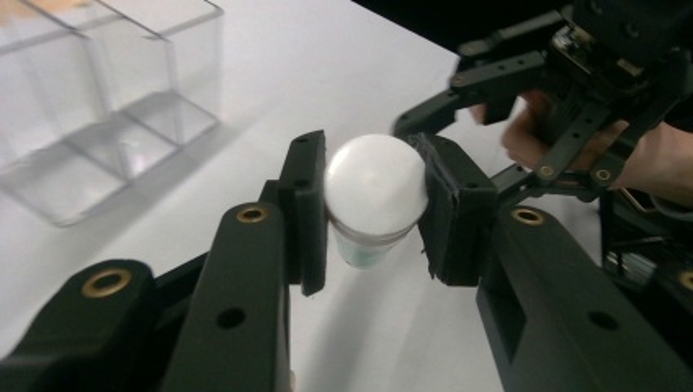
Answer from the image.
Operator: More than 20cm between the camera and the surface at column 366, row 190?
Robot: no
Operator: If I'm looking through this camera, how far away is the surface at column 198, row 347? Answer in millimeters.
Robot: The camera is 48mm from the surface at column 198, row 347.
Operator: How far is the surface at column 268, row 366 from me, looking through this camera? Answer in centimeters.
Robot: Roughly 4.6cm from the viewpoint.
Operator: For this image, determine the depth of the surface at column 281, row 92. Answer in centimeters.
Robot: Close to 31.5cm.
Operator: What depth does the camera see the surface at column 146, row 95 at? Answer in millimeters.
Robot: Somewhere near 195mm.
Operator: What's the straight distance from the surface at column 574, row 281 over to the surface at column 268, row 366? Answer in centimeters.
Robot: I get 5.2cm.
